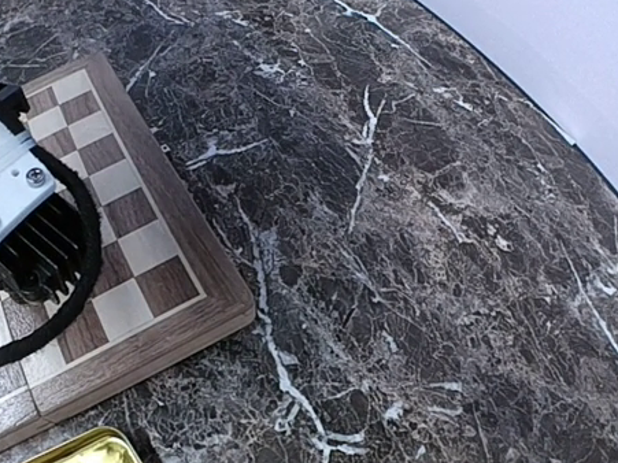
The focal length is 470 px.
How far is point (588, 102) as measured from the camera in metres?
0.427

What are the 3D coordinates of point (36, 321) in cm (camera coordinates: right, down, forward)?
(-16.4, 5.3, 24.7)

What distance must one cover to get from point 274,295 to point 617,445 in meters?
0.281

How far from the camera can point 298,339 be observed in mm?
293

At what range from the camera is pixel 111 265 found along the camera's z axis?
0.271 metres

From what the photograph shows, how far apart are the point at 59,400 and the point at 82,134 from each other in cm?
20.1

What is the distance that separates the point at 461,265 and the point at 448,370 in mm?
83

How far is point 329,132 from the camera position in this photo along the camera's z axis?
39.5 centimetres

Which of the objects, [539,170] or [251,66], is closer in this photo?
[539,170]

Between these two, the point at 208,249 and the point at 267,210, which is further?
the point at 267,210

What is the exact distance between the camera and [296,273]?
1.045 feet

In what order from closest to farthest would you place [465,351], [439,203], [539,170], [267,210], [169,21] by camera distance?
[465,351] < [267,210] < [439,203] < [539,170] < [169,21]

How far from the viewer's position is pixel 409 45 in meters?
0.486

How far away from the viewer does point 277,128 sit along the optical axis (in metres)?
0.392

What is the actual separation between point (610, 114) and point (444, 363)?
12.78 inches

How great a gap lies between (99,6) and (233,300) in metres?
0.433

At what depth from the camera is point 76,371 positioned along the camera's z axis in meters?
0.234

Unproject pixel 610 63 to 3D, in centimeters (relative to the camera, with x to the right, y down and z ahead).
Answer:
(30.3, -17.0, 38.6)

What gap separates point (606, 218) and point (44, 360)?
18.58 inches

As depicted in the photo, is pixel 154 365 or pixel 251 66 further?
pixel 251 66

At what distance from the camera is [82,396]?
23.0 centimetres

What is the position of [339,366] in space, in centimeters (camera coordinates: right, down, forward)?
(2.0, 8.4, 28.7)

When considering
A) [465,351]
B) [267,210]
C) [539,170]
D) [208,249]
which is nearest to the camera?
[208,249]
